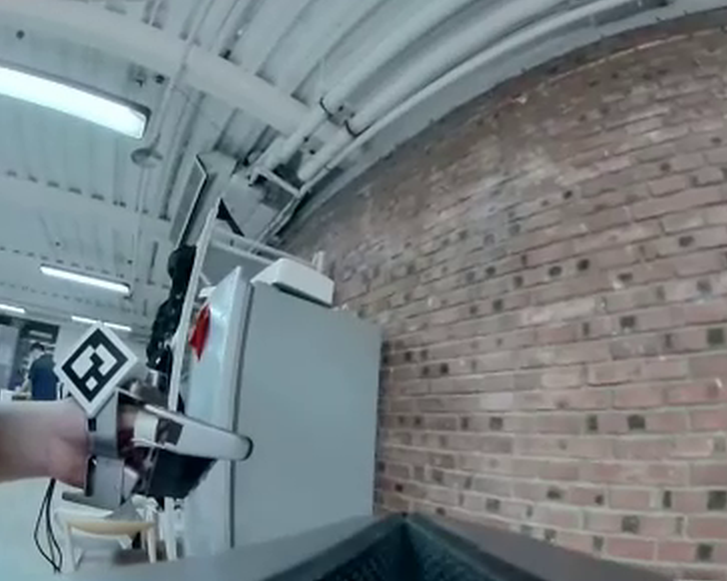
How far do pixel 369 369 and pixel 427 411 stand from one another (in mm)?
254

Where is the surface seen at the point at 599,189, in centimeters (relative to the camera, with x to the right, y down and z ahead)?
(64.3, -32.1, 70.0)

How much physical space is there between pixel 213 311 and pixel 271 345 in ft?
0.774

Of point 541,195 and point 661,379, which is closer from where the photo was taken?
point 661,379

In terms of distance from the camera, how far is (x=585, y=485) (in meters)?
0.473

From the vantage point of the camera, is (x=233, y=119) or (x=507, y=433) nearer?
(x=507, y=433)

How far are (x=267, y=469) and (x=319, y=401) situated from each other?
0.816 ft

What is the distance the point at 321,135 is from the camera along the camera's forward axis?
1.613m

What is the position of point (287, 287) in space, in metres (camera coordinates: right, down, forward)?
(-0.224, -0.012, 0.901)

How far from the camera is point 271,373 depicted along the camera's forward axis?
0.791m

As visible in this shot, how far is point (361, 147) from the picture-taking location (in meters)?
1.654

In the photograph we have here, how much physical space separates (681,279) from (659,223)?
0.160 metres

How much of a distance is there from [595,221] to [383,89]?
3.663 feet

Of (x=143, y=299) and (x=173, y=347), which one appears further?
(x=143, y=299)

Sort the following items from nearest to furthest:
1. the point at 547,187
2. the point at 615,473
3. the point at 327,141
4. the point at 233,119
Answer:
the point at 615,473 < the point at 547,187 < the point at 327,141 < the point at 233,119

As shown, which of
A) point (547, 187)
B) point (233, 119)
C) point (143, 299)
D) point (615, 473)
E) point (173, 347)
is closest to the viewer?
point (615, 473)

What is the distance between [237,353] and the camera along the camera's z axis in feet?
2.444

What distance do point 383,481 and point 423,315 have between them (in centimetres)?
63.2

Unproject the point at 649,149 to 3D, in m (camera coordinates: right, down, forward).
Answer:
(0.760, -0.449, 0.609)

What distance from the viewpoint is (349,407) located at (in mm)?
930

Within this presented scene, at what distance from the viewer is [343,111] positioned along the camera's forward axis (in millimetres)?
1462

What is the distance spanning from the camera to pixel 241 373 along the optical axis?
0.735m

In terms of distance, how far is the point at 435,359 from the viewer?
955 millimetres
